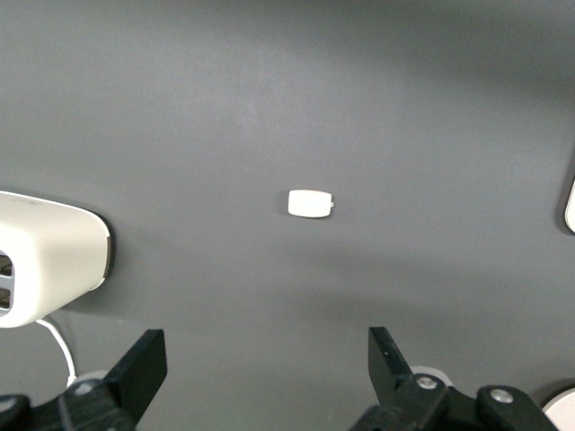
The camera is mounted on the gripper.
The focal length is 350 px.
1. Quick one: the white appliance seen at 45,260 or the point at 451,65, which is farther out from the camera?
The point at 451,65.
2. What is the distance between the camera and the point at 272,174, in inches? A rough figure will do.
21 inches.
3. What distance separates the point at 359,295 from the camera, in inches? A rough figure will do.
22 inches.
